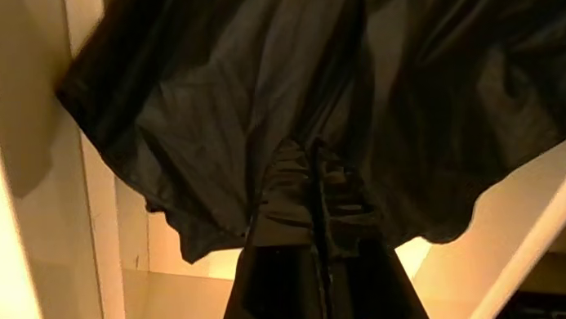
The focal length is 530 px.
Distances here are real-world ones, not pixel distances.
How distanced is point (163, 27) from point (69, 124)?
49 millimetres

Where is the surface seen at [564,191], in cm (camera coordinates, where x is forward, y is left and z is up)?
(21.7, -11.4, -1.3)

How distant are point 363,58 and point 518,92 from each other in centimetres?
5.6

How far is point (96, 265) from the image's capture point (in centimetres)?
23.0

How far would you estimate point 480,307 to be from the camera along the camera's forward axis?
0.909ft

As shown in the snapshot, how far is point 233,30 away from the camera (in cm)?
17.4

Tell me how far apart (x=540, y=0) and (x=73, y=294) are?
20.3 centimetres

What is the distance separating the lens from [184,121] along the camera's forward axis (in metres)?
0.179

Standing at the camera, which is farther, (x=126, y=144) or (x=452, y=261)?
(x=452, y=261)

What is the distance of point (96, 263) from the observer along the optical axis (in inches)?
9.05

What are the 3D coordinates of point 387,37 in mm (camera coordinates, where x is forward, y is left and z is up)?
(187, -36, 42)

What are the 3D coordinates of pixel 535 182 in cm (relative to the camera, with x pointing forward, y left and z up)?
(23.3, -11.0, -1.0)

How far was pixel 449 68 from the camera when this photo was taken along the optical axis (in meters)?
0.195

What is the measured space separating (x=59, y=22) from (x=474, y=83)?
0.477 feet

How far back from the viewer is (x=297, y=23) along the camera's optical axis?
0.594ft

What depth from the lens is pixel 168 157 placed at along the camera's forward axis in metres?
0.183

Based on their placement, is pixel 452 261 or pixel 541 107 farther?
pixel 452 261

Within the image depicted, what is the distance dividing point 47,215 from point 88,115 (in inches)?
1.41

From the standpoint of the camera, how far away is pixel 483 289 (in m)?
0.270

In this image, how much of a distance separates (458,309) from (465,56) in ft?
0.523
